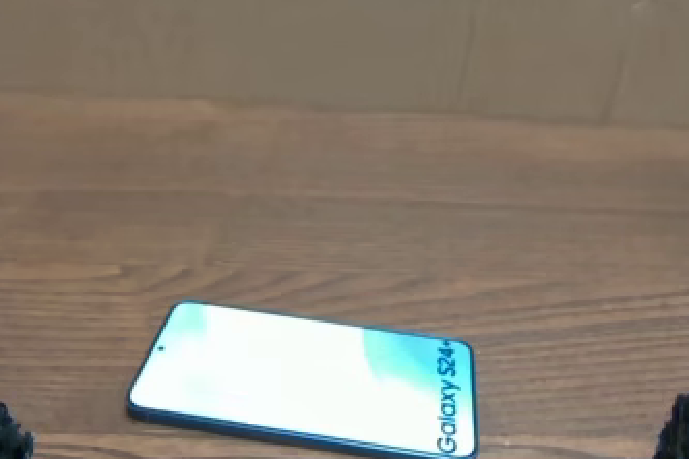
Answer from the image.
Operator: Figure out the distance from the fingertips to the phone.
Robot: I'd put it at 23.2 centimeters.
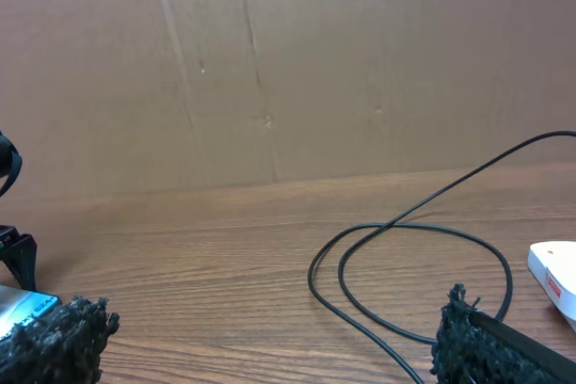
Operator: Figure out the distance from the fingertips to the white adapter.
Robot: I'd put it at 30.2 centimeters.
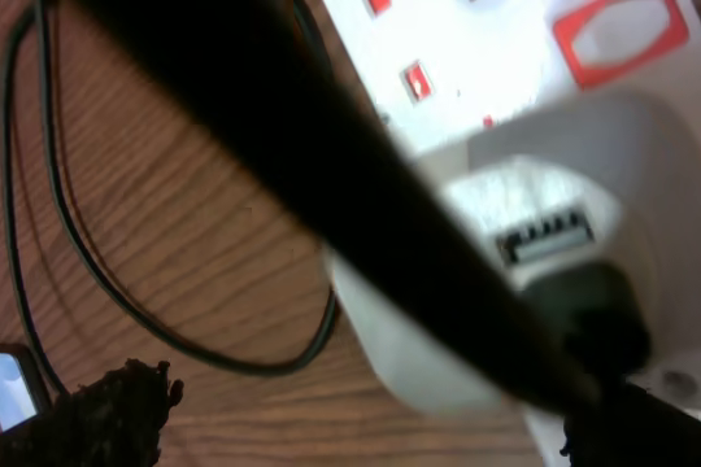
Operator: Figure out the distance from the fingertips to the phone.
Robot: I'd put it at 32.3 centimeters.
